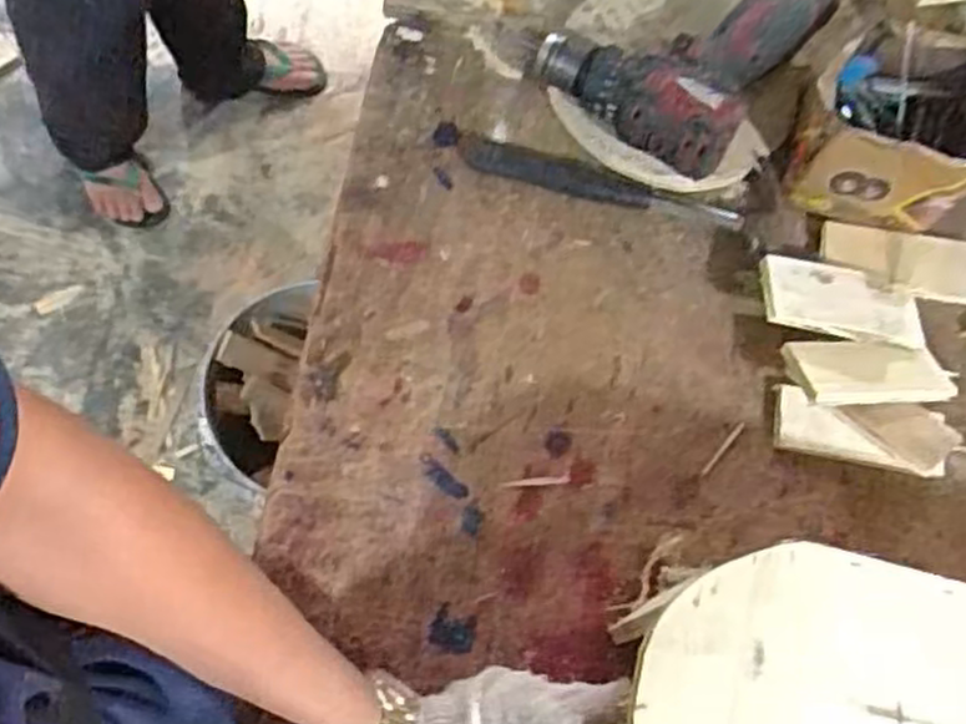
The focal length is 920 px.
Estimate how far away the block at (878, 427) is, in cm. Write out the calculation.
Endpoints: (773, 414), (959, 449)
Real size ≈ 12.7 cm
Apparent size = √((959 − 773)² + (449 − 414)²) = 189 px
Depth = focal length × real size ÷ apparent size = 920 × 12.7 ÷ 189 = 61.8 cm
